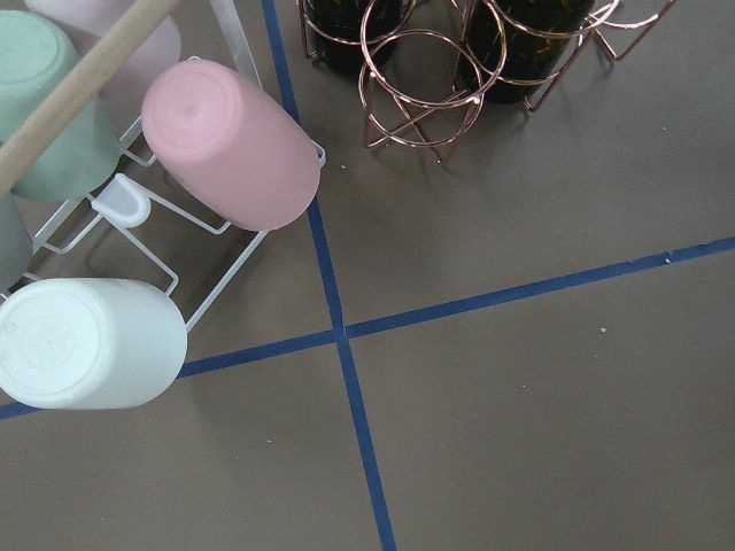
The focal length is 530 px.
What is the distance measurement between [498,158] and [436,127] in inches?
2.19

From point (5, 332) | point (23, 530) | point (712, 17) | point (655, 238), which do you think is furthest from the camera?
point (712, 17)

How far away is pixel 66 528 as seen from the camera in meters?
0.37

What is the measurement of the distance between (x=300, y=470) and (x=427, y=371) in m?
0.12

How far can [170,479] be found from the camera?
0.38 meters

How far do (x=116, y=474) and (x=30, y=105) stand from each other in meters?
0.26

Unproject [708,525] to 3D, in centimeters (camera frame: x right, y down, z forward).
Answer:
(25.3, 18.4, 39.4)

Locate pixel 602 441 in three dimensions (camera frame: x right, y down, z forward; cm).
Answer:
(17.6, 12.2, 40.0)

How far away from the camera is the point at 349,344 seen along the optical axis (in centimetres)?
40.2

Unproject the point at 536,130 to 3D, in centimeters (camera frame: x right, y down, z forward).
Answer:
(13.7, -12.1, 43.3)

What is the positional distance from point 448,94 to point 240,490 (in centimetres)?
34.4

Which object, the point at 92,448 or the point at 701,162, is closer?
the point at 92,448

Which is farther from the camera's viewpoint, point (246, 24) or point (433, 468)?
point (246, 24)

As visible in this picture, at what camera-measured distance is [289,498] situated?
0.38 meters

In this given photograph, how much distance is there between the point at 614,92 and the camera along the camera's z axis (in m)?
0.44

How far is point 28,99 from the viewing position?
10.19 inches

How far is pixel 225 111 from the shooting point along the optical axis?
25.8 cm

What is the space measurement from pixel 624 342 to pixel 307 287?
0.25m

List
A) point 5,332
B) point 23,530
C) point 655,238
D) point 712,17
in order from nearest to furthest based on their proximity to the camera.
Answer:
point 5,332 → point 23,530 → point 655,238 → point 712,17

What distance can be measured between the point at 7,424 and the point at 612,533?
17.60 inches

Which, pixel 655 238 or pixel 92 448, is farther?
pixel 655 238

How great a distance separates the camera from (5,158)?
0.767 ft

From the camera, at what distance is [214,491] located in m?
0.38
